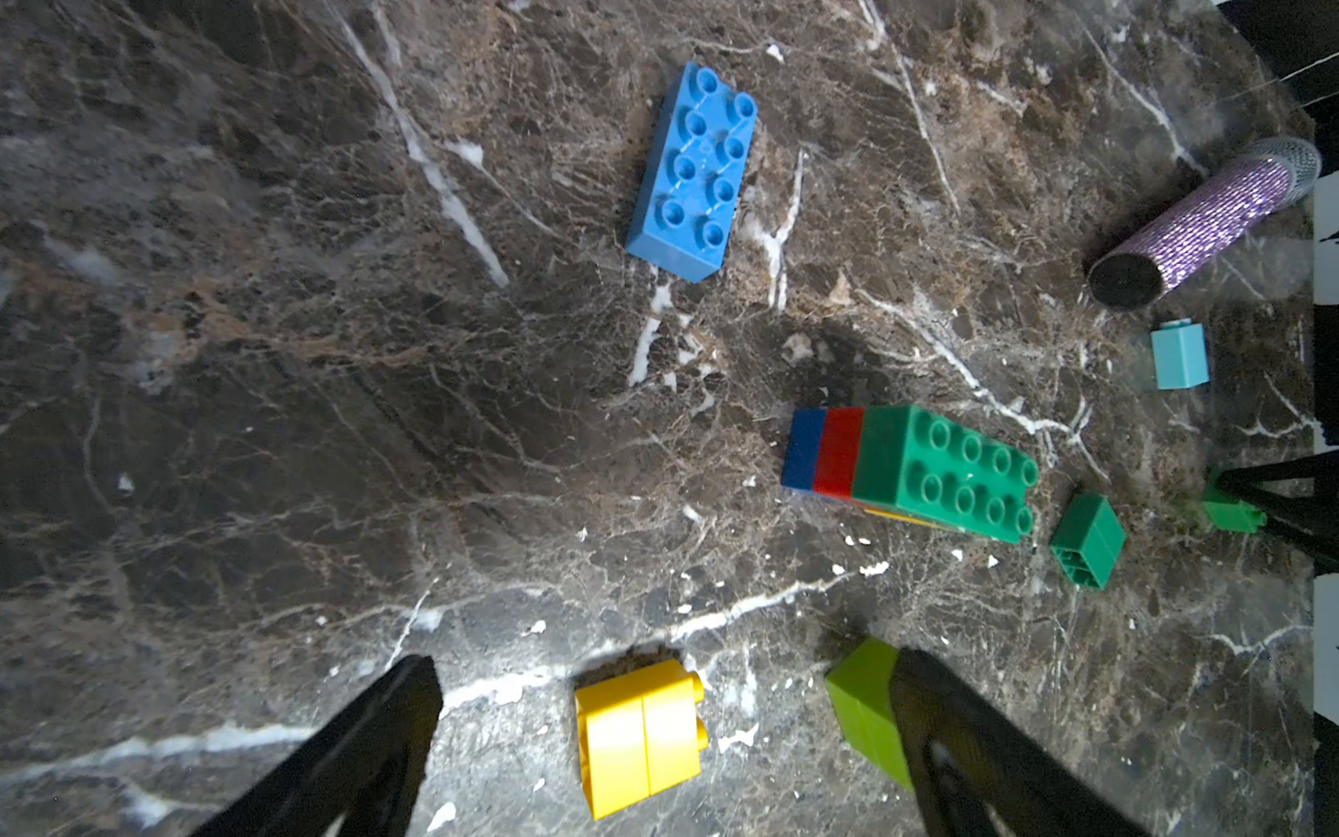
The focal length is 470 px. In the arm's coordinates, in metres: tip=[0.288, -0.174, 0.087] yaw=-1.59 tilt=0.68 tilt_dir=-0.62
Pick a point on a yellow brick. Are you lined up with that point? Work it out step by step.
Yellow brick: pixel (641, 739)
Spot straight below the gripper: (569, 579)
Gap right in the picture ≈ 0.021 m
Gap up in the picture ≈ -0.048 m
Picture right, in the arm's axes = (cos(yaw), sin(yaw)) = (cos(-1.59), sin(-1.59)) = (-0.019, -1.000)
Picture up, in the arm's axes = (-sin(yaw), cos(yaw)) = (1.000, -0.019)
Move = gap right × picture right + gap up × picture up = 0.021 × (-0.019, -1.000) + (-0.048) × (1.000, -0.019) = (-0.048, -0.020) m
Goal = tip + move = (0.288, -0.174) + (-0.048, -0.020) = (0.240, -0.194) m
Length of the move = √((-0.048)² + (-0.020)²) = 0.052 m
Lined up (within 0.02 m)? 0.052 ≥ 0.02, so no
